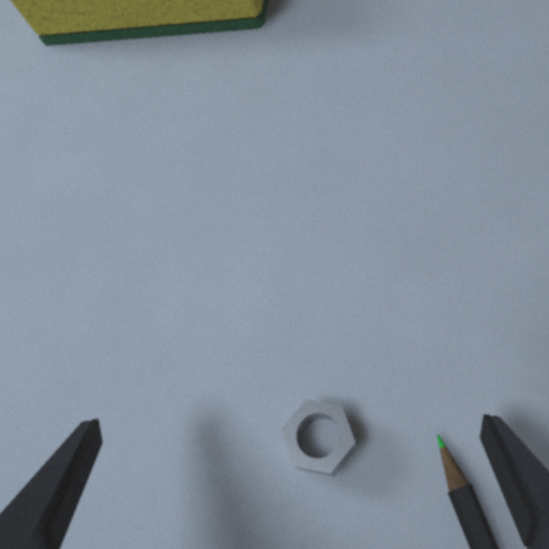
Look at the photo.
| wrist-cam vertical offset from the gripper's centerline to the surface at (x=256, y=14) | 92mm up |
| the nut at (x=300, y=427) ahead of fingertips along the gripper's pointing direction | 19mm |
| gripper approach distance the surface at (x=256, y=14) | 153mm |
